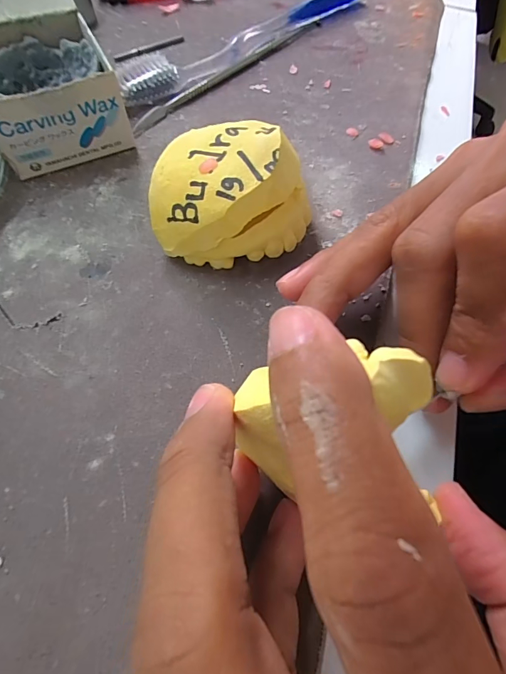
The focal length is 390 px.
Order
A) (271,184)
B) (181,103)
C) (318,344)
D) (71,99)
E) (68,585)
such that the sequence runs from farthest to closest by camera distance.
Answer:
(181,103) > (71,99) > (271,184) > (68,585) > (318,344)

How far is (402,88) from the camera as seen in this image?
0.705 ft

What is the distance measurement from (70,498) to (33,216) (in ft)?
0.382

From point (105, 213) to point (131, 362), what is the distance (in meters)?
0.072

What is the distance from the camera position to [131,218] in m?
0.168

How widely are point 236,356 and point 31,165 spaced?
12.5cm

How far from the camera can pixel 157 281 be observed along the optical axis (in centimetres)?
15.4

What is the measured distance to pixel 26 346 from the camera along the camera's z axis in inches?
5.53

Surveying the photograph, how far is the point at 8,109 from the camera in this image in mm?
149

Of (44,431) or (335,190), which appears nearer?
(44,431)

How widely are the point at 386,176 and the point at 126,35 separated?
180 mm

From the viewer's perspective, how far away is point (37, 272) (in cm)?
15.5

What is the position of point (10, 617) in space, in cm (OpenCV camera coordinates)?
(-6.3, 7.3, 10.8)

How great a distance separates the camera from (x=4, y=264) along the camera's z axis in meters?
0.156

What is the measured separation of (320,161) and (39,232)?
0.130 meters

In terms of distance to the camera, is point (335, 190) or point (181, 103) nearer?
point (335, 190)

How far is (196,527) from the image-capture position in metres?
0.066

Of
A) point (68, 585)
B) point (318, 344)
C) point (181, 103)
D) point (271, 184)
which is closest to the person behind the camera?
point (318, 344)

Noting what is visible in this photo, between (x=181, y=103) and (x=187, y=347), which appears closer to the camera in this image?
(x=187, y=347)

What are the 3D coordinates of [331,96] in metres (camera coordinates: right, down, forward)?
(0.043, -0.132, 0.208)

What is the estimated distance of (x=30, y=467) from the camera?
12.4 centimetres

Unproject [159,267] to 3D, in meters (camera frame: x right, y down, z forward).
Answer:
(-0.037, -0.028, 0.157)

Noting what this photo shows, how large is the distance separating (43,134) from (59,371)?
0.100m
